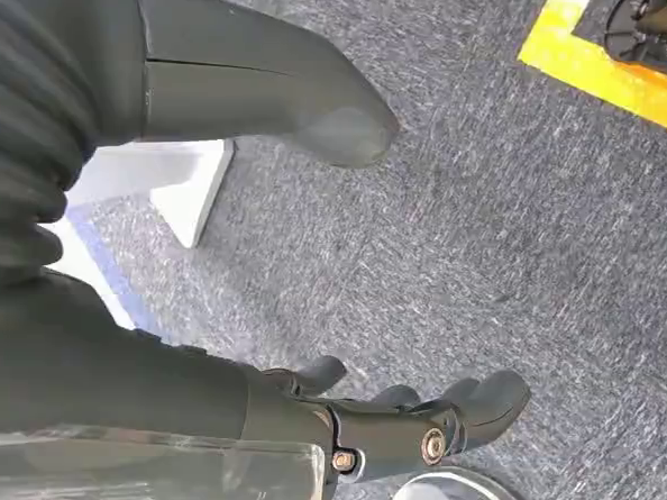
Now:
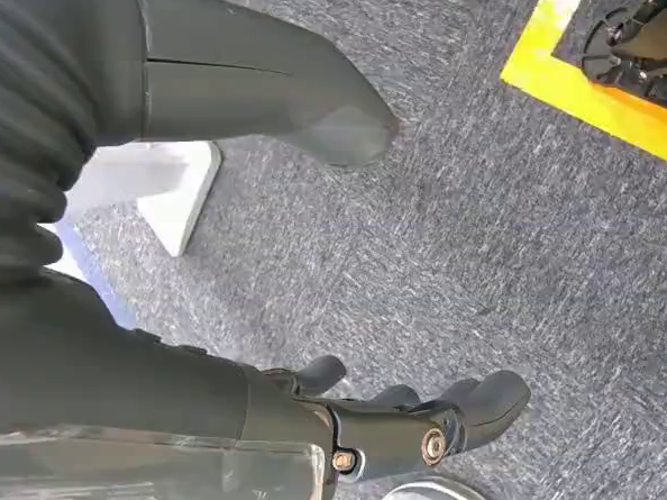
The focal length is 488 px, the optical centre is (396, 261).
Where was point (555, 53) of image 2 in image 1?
[575, 31]
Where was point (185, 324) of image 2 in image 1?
[200, 315]
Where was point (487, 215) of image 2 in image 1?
[505, 200]
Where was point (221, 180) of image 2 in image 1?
[234, 170]
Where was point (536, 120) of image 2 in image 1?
[556, 102]
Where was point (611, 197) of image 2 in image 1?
[635, 179]
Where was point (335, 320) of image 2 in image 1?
[350, 310]
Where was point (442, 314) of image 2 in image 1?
[460, 301]
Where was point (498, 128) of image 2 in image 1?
[516, 111]
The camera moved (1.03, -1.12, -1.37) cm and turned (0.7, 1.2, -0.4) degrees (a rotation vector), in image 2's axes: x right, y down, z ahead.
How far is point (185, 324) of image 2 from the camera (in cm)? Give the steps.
Match in image 1: (200, 315)
Lens distortion: small
With the camera's turn undone = (200, 315) rotated by (-0.7, -1.2, 0.4) degrees = (187, 320)
Disparity in y = 320 - 324 = -4 px, too small to triangulate
Depth ≈ 134.6 cm
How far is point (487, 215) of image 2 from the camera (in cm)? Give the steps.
Match in image 1: (505, 200)
Lens distortion: small
With the camera's turn undone = (505, 200) rotated by (-0.7, -1.2, 0.4) degrees = (495, 207)
Disparity in x = 495 - 487 = 8 px, too small to triangulate
Depth ≈ 79.6 cm
